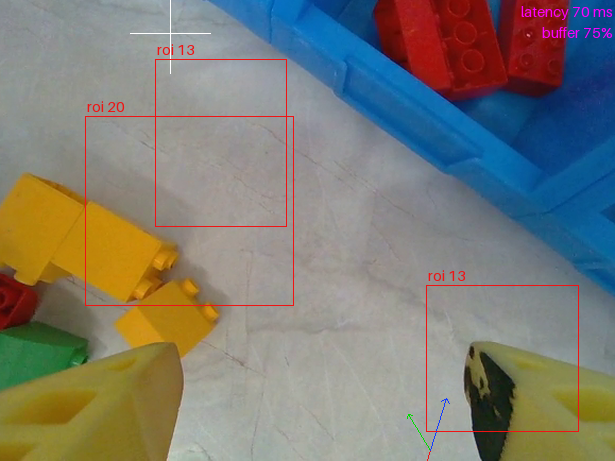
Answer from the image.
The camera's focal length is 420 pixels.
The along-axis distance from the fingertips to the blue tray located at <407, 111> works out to 0.12 m.
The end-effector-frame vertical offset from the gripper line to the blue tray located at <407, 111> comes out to 0.03 m up.
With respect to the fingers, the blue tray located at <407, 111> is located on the right.
